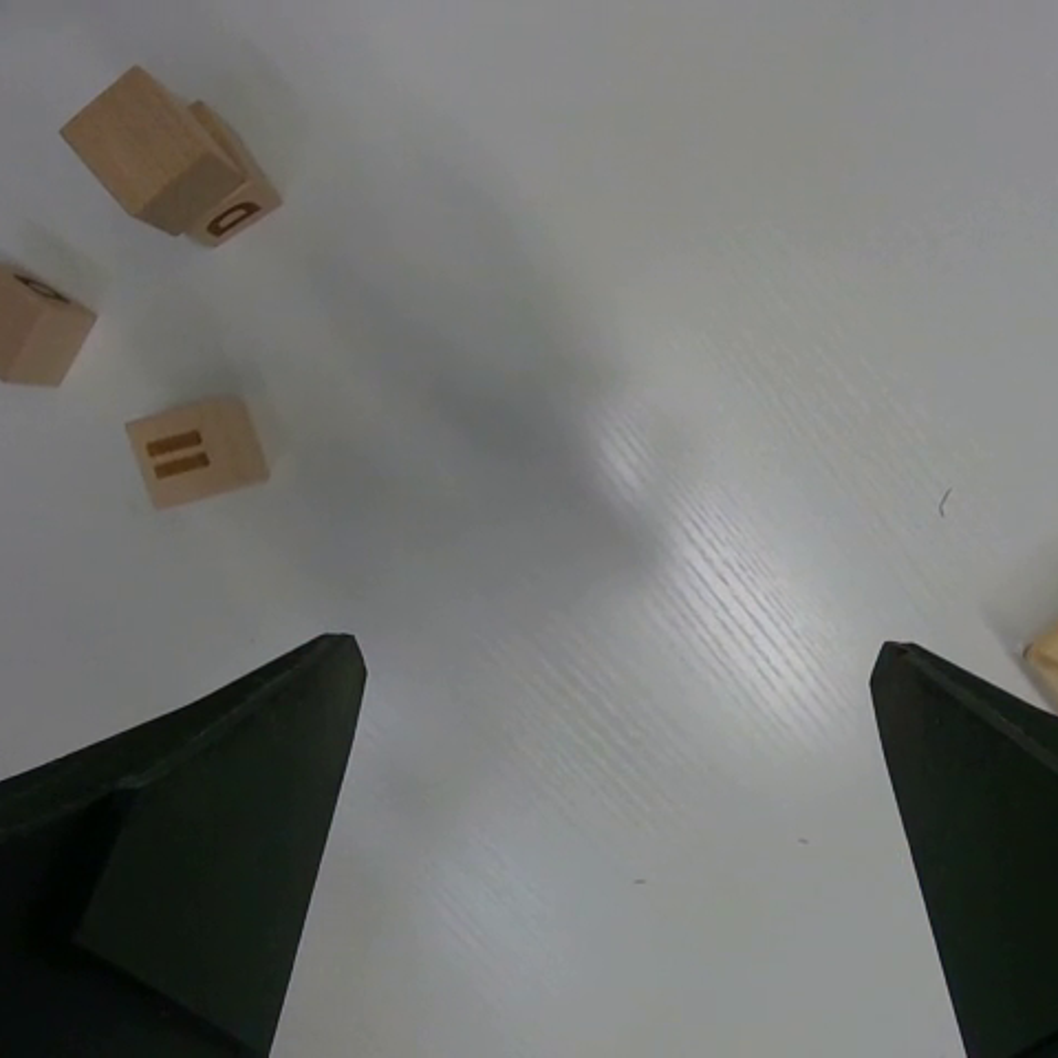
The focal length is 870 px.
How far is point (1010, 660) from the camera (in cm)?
34.5
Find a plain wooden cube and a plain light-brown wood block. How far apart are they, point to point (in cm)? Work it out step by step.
Plain wooden cube: at (1, 318), depth ≈ 27.2 cm
Plain light-brown wood block: at (142, 144), depth ≈ 24.1 cm
Difference across the image ≈ 7.5 cm
Depth difference = 27.2 − 24.1 = 3.1 cm
Straight-line distance = √(difference across the image² + depth difference²) = √(7.5² + 3.1²) = 8.1 cm
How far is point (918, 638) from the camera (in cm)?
34.0
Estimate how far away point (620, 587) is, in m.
0.33
